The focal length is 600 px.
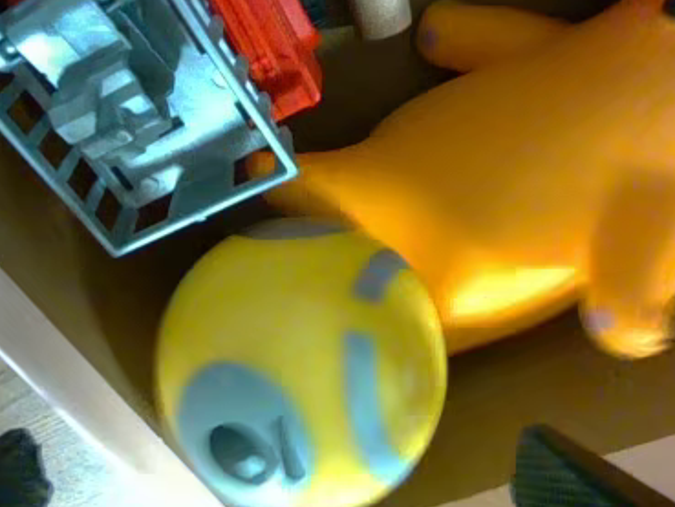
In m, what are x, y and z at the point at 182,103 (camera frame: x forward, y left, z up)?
(0.097, 0.026, 0.025)

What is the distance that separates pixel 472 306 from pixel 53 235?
89 millimetres

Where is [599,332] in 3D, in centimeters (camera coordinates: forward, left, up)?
(12.4, -5.2, -1.6)

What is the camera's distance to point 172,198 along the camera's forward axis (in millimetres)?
107

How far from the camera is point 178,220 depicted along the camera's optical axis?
104mm

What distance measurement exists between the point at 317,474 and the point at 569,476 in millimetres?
45

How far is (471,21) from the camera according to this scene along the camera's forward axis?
0.513ft

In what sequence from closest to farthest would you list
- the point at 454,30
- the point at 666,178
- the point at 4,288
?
the point at 4,288, the point at 666,178, the point at 454,30

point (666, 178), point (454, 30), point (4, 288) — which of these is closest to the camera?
point (4, 288)

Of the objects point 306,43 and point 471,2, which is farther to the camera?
point 471,2

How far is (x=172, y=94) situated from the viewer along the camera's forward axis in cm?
9.6

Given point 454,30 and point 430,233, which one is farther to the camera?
point 454,30

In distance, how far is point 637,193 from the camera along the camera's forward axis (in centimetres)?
12.5

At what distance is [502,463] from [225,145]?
90mm

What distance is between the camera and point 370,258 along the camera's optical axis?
0.387 feet

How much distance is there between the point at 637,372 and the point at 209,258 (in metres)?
0.10

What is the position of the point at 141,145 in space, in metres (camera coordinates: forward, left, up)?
(0.096, 0.033, 0.018)

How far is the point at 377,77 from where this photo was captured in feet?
0.57

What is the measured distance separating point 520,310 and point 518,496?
0.156 ft

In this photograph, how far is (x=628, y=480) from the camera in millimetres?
77

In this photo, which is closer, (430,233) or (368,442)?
(368,442)

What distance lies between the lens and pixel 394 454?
0.370ft

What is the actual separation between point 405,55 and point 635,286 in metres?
0.09
